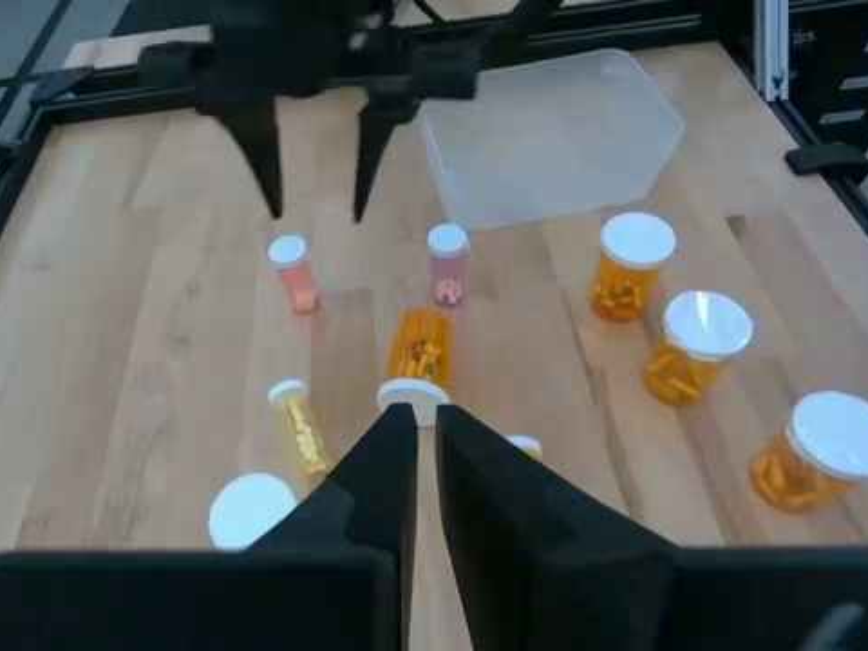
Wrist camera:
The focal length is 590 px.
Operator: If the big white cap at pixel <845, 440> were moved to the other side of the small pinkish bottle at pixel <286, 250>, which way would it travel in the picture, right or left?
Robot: Left
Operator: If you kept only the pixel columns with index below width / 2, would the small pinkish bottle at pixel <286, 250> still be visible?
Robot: Yes
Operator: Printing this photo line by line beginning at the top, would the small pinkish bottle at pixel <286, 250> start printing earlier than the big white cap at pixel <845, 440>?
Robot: Yes
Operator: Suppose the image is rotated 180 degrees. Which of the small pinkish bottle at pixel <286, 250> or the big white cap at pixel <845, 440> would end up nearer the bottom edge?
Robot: The small pinkish bottle
